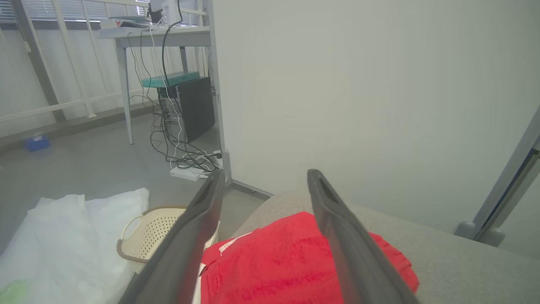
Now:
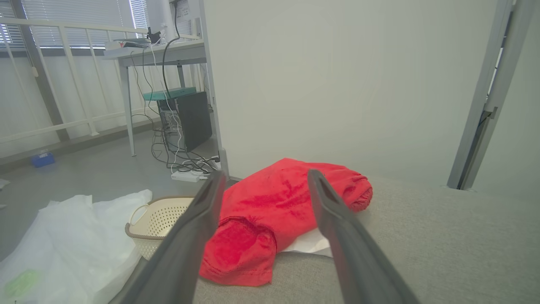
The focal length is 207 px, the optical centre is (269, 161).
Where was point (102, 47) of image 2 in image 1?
[99, 21]
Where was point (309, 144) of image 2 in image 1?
[322, 158]
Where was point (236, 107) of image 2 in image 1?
[243, 108]
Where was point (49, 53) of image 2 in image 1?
[42, 26]
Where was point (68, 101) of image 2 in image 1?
[63, 79]
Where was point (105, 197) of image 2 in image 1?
[100, 192]
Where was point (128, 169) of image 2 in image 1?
[126, 159]
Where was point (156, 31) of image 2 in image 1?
[157, 9]
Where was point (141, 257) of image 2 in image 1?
[135, 274]
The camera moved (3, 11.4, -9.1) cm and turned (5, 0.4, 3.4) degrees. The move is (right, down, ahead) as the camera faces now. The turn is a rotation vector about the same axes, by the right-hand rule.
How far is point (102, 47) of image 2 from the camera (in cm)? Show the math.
Same point in image 1: (99, 21)
Lens distortion: too large to triangulate
Estimated depth ≈ 202.9 cm
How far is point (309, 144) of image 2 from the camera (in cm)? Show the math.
Same point in image 1: (322, 158)
Lens distortion: small
Without the rotation = (322, 158) rotated by (-5, -0.4, -3.4) degrees = (321, 173)
Parallax in y = 173 - 144 = 29 px
Pixels from centre = 173 - 161 = 12 px
Depth = (focal length · move down - pixels from centre · move ahead) / parallax = (207 · 11.4 - 12 · (-9.1)) / 29 = (2359.8 - (-109.2)) / 29 = 2469 / 29 = 85.1 cm
